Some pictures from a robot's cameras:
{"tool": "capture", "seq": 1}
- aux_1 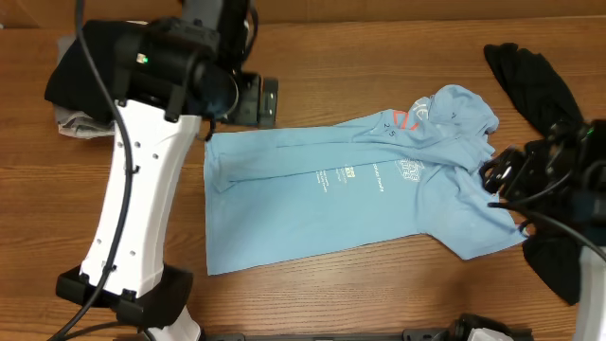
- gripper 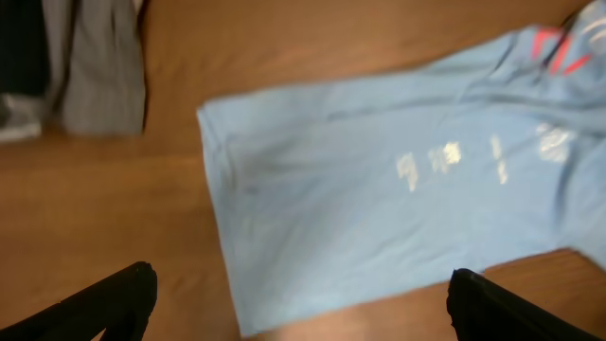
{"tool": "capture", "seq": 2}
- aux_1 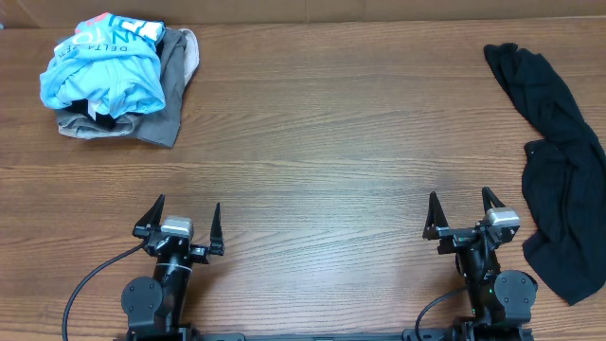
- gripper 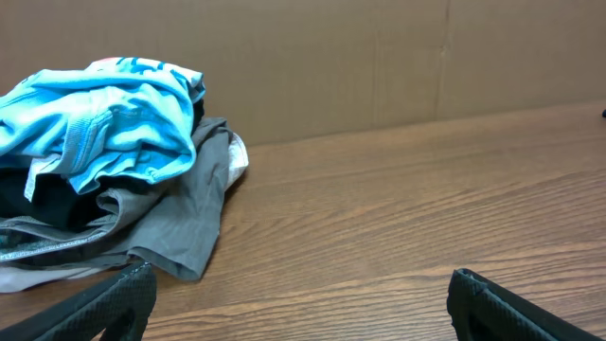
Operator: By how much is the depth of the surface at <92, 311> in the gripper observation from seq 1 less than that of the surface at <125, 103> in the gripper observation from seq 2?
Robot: 8.4 inches
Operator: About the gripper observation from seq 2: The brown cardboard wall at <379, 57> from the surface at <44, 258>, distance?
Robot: 22.7 inches
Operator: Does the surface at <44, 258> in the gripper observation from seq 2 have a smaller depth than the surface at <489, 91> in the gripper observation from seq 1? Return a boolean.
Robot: true
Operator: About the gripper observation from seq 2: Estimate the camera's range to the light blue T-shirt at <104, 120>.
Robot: 10.6 inches
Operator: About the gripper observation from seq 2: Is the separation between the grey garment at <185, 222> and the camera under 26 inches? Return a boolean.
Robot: true
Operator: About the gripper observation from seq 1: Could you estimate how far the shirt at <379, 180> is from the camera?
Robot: 16.0 inches
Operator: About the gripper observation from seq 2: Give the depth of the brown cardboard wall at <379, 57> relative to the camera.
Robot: 23.0 inches
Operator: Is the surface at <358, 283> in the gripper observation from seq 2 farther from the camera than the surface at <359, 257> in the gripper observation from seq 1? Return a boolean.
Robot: false
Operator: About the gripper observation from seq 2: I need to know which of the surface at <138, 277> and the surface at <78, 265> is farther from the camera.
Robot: the surface at <78, 265>
